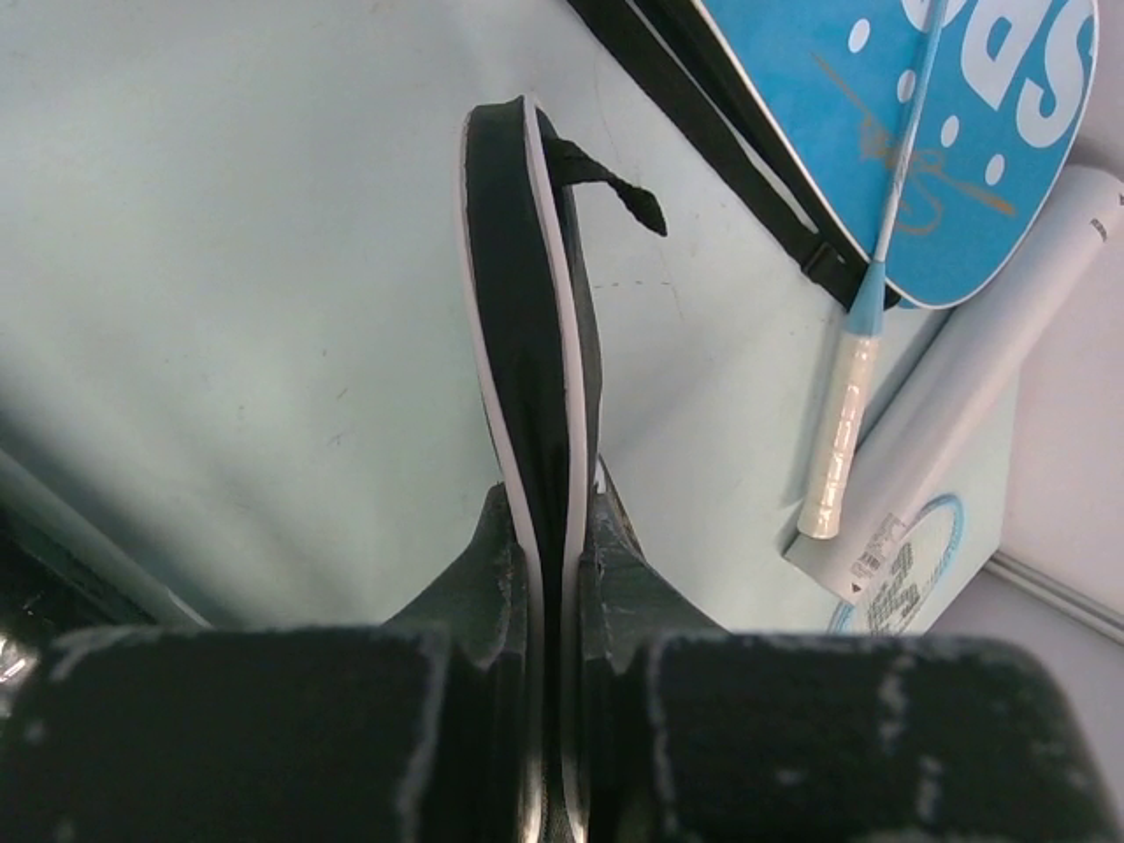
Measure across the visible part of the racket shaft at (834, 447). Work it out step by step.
Real size ~ 15.6 cm
Opposite edges: (814, 536), (860, 335)
Apparent size = sqrt((860 - 814)**2 + (536 - 335)**2) = 206 px
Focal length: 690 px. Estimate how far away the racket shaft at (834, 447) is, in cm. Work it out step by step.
Distance from the camera = focal length * real size / apparent size = 690 * 15.6 / 206 = 52.3 cm
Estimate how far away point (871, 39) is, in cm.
36.3
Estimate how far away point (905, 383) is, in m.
0.563
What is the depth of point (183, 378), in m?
0.243
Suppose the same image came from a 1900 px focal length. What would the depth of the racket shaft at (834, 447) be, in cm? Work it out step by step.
Distance from the camera = focal length * real size / apparent size = 1900 * 15.6 / 206 = 143.9 cm
